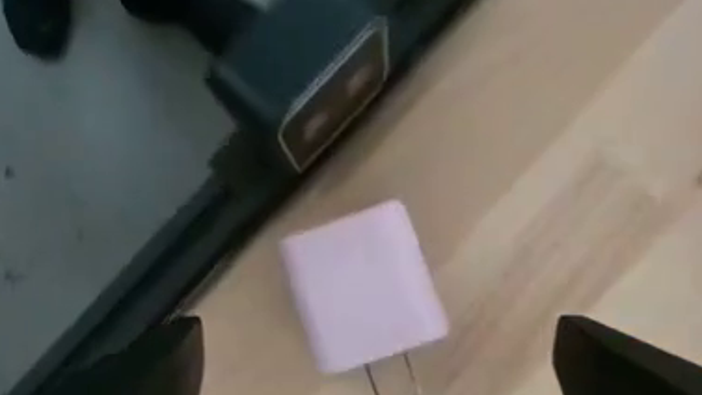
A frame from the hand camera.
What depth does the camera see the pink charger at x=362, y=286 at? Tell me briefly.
Approximately 17.7 cm.
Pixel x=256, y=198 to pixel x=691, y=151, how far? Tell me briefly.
Close to 14.6 cm.
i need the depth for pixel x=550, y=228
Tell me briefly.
Roughly 20.3 cm.
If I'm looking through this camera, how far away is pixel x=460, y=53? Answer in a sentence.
I'd estimate 21.3 cm.
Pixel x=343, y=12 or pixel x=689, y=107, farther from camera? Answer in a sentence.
That's pixel x=689, y=107.
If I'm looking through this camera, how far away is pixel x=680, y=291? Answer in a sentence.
I'd estimate 19.9 cm.
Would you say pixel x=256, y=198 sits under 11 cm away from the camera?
no
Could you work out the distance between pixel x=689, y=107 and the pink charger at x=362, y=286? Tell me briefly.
roughly 12.7 cm
